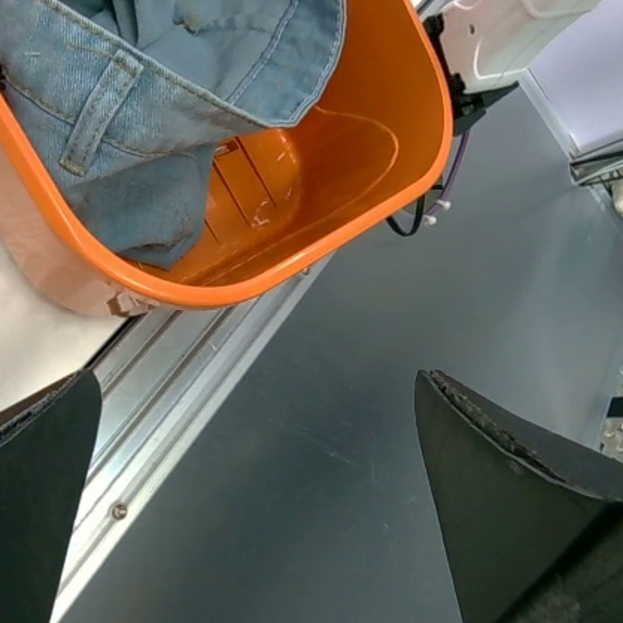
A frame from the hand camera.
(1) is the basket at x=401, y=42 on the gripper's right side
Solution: yes
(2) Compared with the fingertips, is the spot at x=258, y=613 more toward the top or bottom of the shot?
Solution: The spot at x=258, y=613 is closer to the bottom edge than the fingertips.
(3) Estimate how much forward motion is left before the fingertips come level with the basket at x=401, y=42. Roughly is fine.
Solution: It's 12 in.
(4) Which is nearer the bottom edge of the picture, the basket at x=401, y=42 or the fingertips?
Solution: The fingertips are closer to the bottom edge than the basket at x=401, y=42.
